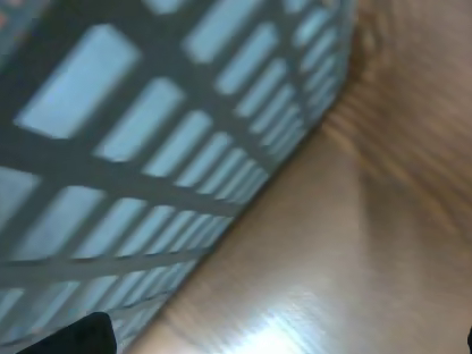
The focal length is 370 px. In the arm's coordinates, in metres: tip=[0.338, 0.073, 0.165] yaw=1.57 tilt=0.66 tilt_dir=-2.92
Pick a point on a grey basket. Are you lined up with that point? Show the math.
Grey basket: pixel (125, 129)
Spot straight below the gripper: (327, 295)
Offset right in the image: about -0.040 m
Offset up in the image: about 0.052 m
Image right, in the arm's axes = (cos(yaw), sin(yaw)) = (cos(1.57), sin(1.57)) = (0.001, 1.000)
Image up, in the arm's axes = (-sin(yaw), cos(yaw)) = (-1.000, 0.001)
Move = offset right * image right + offset up * image up = -0.040 * (0.001, 1.000) + 0.052 * (-1.000, 0.001) = (-0.052, -0.040) m
New position = tip + move = (0.338, 0.073) + (-0.052, -0.040) = (0.286, 0.033) m
Length of the move = sqrt((-0.052)^2 + (-0.040)^2) = 0.066 m
Lined up (within 0.02 m)? 0.066 >= 0.02, so no
